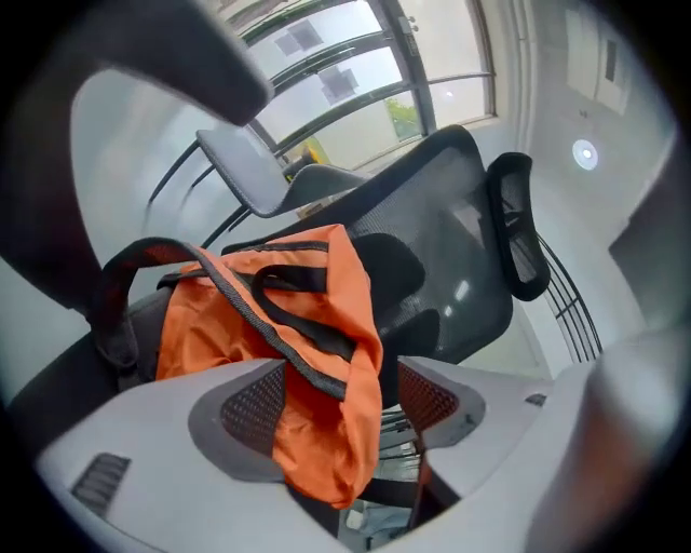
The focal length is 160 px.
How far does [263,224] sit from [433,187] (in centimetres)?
131.9

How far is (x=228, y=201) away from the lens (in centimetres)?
95.3

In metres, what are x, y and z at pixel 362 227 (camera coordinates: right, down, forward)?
(0.027, -0.075, 0.246)

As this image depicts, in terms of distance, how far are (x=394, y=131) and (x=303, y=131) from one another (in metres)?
1.520

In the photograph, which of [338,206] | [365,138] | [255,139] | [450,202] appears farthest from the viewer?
[365,138]

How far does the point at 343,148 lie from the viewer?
233.9 centimetres

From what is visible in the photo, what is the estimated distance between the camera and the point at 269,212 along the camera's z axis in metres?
0.511

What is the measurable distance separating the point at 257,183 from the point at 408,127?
10.201 feet

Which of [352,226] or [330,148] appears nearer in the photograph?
[352,226]

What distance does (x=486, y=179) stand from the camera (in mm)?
259

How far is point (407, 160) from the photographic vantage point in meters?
0.232

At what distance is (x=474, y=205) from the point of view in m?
0.271

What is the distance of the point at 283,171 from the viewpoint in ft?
7.215

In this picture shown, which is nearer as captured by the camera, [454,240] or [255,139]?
[454,240]

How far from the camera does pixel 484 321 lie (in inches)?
13.33

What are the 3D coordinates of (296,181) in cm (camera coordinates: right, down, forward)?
(-13.7, -26.6, 41.8)

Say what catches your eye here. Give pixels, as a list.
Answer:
- black strap (307, 279)

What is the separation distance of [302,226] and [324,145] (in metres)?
2.870
